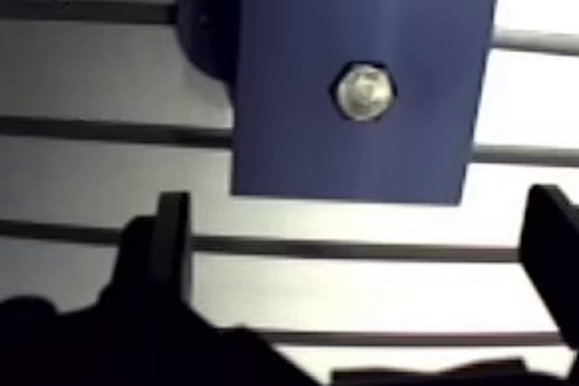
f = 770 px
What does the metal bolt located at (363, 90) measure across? 1.8 centimeters
